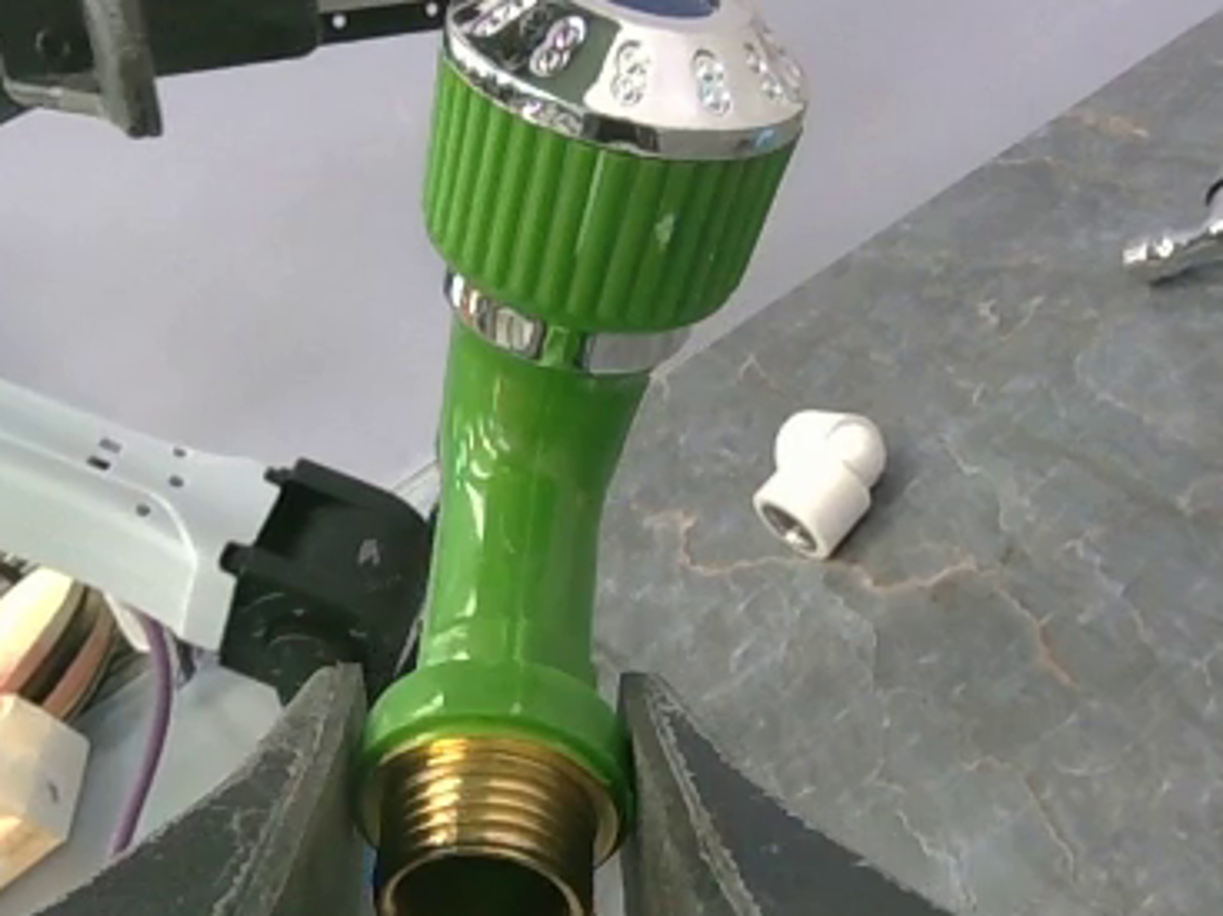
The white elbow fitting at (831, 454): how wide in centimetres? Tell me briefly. 4 cm
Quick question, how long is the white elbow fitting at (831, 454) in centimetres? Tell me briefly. I make the white elbow fitting at (831, 454) about 6 cm.
